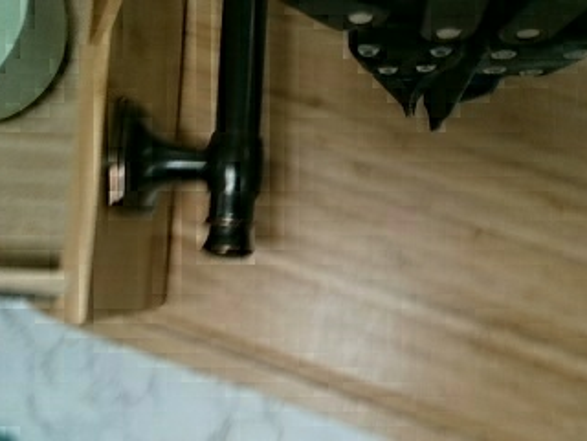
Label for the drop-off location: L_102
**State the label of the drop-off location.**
The drop-off location is labelled L_102.

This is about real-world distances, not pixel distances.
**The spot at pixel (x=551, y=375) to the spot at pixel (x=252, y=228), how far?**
Approx. 18.5 centimetres.

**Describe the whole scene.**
A black bar on a flared mount is attached to a light brown, wood-look piece, with a wood-grain surface filling much of the view. A dark gripper with metal fasteners reaches in from the top right, and part of a rounded, pale grey-green object shows at the top left. A pale, marbled surface is visible along the bottom left.

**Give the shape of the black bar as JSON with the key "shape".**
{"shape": "cylindrical"}

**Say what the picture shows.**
The picture shows a black bar-style handle mounted on a light brown wooden piece, with a dark gripper above a wood-grain surface.

